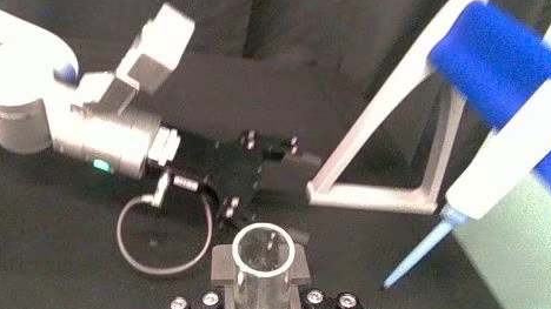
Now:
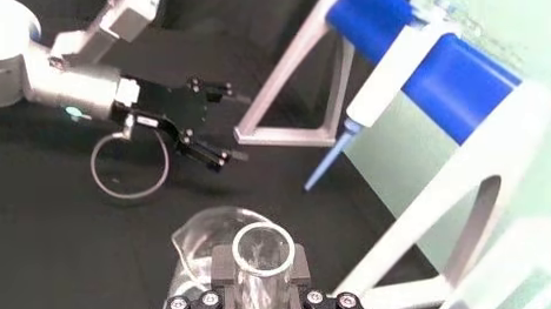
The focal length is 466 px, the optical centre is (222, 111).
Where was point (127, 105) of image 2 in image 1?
[161, 163]
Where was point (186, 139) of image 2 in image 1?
[229, 210]
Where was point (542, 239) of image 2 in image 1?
out of view
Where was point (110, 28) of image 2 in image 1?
[129, 76]
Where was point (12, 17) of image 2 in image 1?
[41, 53]
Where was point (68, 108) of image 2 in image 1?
[96, 161]
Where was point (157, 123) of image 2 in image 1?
[196, 187]
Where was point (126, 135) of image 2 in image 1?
[156, 200]
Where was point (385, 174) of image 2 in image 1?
[505, 242]
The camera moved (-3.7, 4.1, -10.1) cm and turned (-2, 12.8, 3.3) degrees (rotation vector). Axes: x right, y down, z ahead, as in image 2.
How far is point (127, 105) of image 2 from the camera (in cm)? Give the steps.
Match in image 1: (161, 163)
Lens distortion: small
Corrected for the turn = (161, 163) rotated by (2, -12.8, -3.3) degrees = (53, 156)
Parallax in x = 53 - 127 = -74 px
Pixels from centre = 53 - 222 = -169 px
Depth = (focal length * move right - pixels from centre * move ahead) / parallax = (466 * (-3.7) - (-169) * (-10.1)) / (-74) = (-1724.2 - 1706.9) / (-74) = -3431.1 / (-74) = 46.4 cm
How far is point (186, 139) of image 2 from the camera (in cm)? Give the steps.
Match in image 1: (229, 210)
Lens distortion: small
Corrected for the turn = (229, 210) rotated by (2, -12.8, -3.3) degrees = (129, 197)
Parallax in y = 197 - 139 = 58 px
Pixels from centre = 197 - 111 = 86 px
Depth = (focal length * move down - pixels from centre * move ahead) / parallax = (466 * 4.1 - 86 * (-10.1)) / 58 = (1910.6 - (-868.6)) / 58 = 2779.2 / 58 = 47.9 cm
